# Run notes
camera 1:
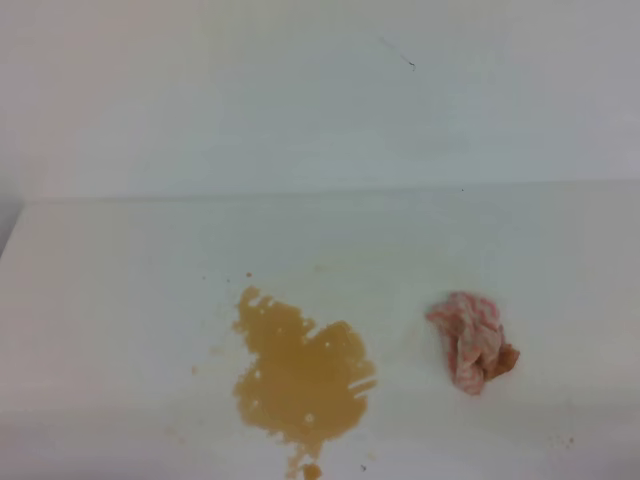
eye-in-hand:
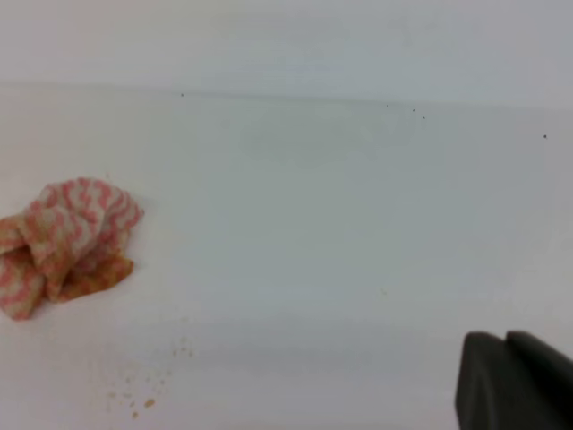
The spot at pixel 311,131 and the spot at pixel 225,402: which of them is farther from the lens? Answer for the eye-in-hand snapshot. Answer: the spot at pixel 311,131
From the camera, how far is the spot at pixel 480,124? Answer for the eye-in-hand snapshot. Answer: 23 in
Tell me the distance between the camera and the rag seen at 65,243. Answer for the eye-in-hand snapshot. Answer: 13 in
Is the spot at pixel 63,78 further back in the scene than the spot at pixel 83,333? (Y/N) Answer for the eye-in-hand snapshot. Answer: Y
